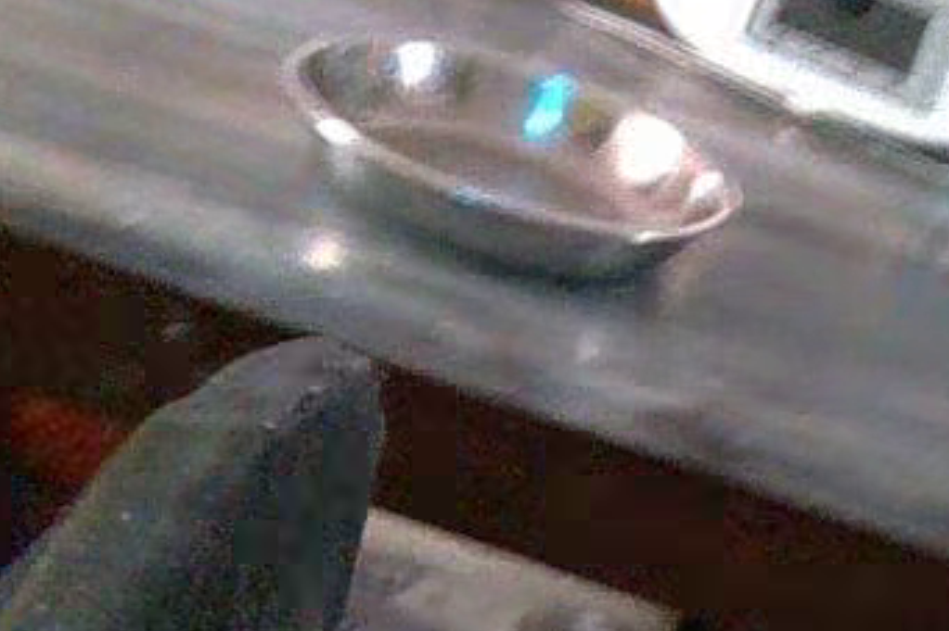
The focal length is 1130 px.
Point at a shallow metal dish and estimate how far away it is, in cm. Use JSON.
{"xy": [507, 159], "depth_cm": 42.1}
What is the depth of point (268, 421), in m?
0.078
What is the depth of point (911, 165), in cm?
68.9
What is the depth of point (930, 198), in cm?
64.7
